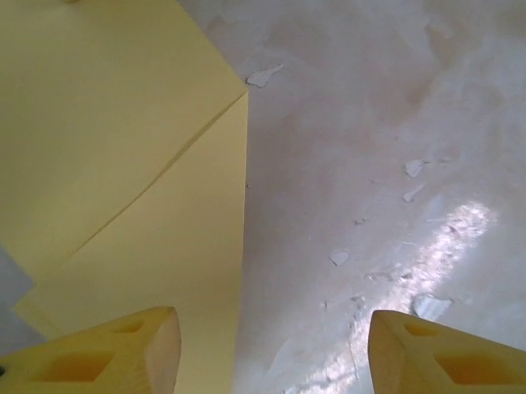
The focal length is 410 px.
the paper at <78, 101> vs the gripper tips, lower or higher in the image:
Higher
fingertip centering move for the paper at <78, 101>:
Left by 0.060 meters, up by 0.041 meters
